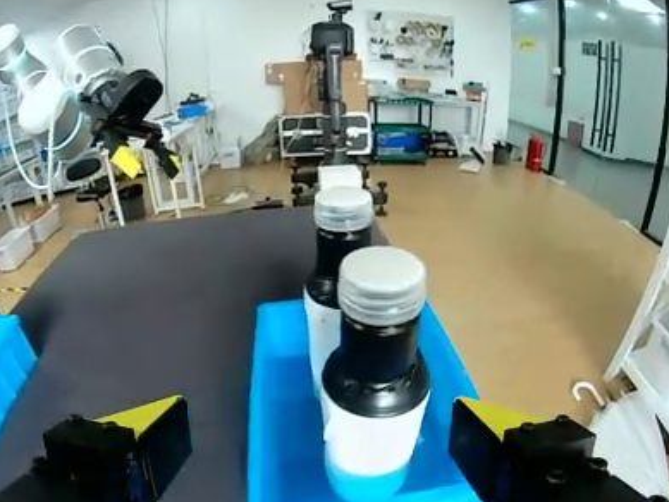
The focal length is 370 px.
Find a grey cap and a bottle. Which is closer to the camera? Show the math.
Grey cap: at (343, 208), depth ≈ 23.6 cm
Bottle: at (377, 385), depth ≈ 16.4 cm
Comparison: 16.4 < 23.6
Closer: bottle
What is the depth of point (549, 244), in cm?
224.5
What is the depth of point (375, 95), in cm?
374.1
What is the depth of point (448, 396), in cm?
29.3
